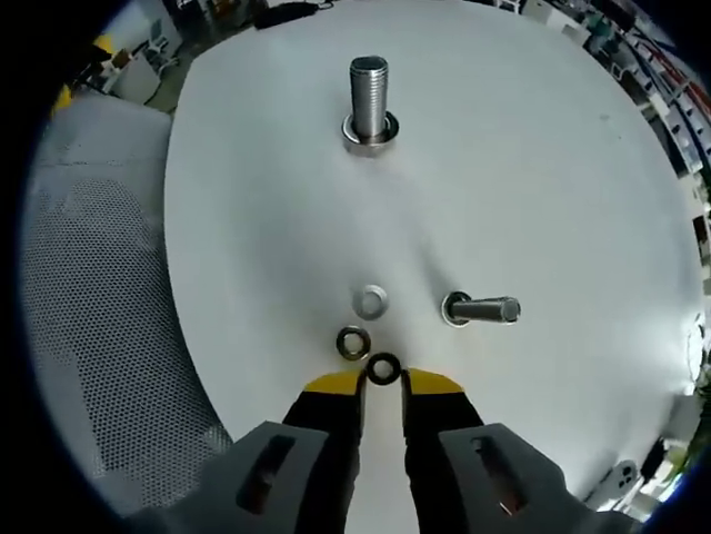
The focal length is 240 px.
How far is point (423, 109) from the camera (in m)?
0.153
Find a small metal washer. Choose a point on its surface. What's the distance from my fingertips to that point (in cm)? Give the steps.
Where the fingertips would meet: pixel (392, 364), depth ≈ 12.8 cm
Small metal washer: pixel (369, 292), depth ≈ 12.9 cm
Ahead = object depth - fingertip depth = 12.9 - 12.8 = 0.1 cm
Right of the fingertips ≈ -1.3 cm
Down from the fingertips ≈ -4.2 cm
Distance = √(ahead² + right² + down²) = √(0.1² + (-1.3)² + (-4.2)²) = 4.4 cm
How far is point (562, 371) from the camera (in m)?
0.119
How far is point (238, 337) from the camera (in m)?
0.124
